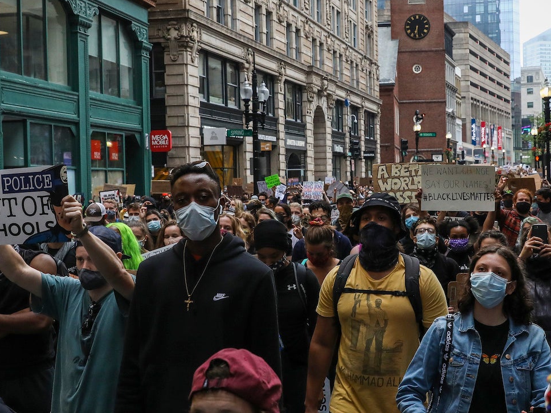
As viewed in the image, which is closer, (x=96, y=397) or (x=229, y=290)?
(x=229, y=290)

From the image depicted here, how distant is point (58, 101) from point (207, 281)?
21551mm

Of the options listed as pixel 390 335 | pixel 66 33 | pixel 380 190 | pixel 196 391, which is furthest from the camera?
pixel 66 33

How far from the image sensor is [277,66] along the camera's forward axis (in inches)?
1768

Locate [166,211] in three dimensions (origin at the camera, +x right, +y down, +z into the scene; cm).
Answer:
(-201, 10, 1493)

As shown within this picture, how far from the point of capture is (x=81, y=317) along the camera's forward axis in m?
4.98

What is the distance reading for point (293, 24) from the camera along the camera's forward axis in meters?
47.6

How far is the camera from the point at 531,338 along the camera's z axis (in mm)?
3901

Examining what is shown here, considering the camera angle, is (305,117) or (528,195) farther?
(305,117)

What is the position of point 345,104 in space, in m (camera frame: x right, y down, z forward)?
(5.34, -7.75, 59.56)

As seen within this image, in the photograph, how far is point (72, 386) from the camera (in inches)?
192

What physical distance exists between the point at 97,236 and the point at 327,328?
1644mm

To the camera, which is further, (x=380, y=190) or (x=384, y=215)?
(x=380, y=190)

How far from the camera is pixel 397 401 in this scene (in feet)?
12.5

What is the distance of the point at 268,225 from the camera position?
21.4ft

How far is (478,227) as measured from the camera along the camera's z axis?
36.7ft

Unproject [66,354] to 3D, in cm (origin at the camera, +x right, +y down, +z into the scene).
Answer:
(-127, 90, 498)

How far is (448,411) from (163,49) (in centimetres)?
3229

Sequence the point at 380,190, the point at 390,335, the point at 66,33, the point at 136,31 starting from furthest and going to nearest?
the point at 136,31 > the point at 66,33 > the point at 380,190 > the point at 390,335

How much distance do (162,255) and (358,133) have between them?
6089cm

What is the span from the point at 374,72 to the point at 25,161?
167 ft

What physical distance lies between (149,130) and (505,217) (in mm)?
21158

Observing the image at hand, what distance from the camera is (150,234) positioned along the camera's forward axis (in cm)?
1270
